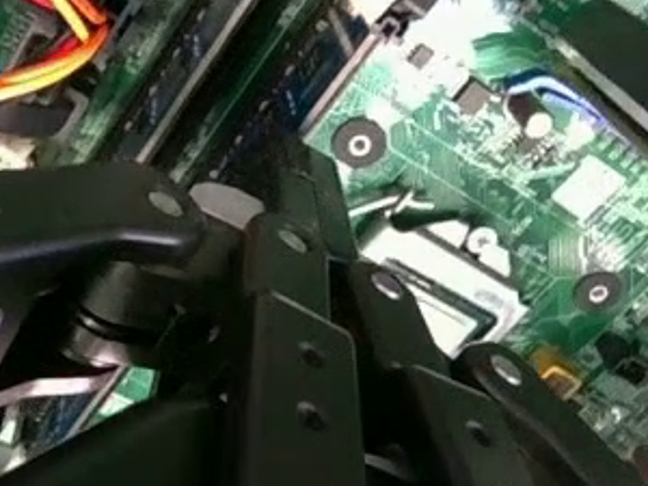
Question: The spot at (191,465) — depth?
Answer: 8.1 cm.

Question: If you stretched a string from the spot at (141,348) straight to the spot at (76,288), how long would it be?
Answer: 1.2 cm.

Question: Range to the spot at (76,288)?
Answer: 10.9 cm.

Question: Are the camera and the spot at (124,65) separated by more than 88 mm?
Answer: Yes.

